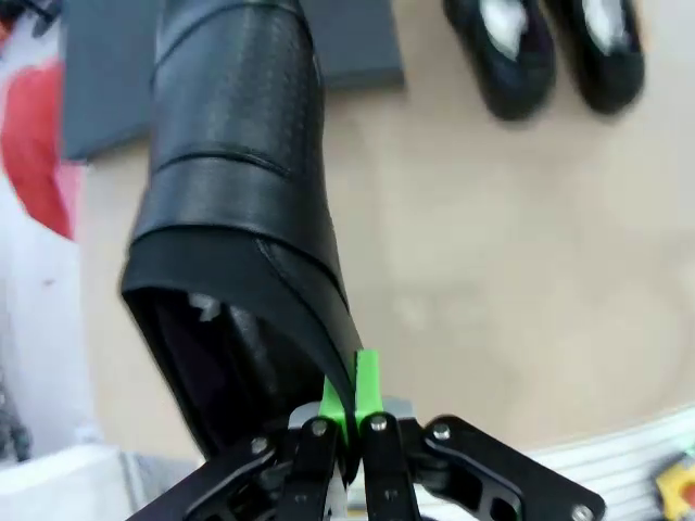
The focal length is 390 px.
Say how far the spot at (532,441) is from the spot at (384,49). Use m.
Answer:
0.415m
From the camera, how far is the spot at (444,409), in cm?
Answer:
36.7cm
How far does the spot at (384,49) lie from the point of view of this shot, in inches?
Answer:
13.0in
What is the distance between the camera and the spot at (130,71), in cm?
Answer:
36.7cm
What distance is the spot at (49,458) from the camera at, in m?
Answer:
1.193m
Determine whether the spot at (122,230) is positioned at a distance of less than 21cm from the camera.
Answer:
No
